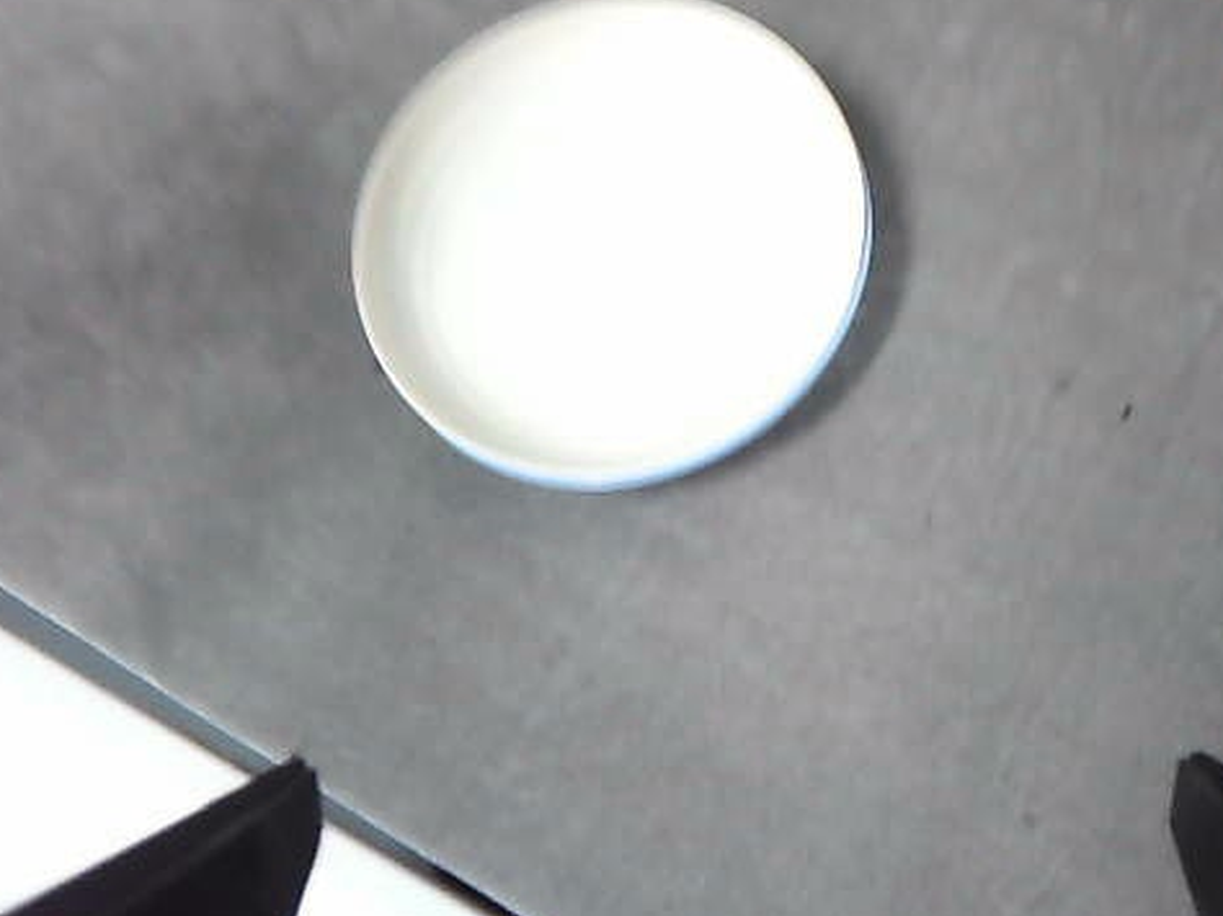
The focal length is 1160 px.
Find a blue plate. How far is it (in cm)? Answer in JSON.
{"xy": [850, 287], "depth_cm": 43.1}
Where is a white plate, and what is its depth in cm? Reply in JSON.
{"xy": [610, 238], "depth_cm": 47.8}
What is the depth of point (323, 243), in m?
0.517
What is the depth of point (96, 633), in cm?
47.1
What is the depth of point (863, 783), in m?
0.394
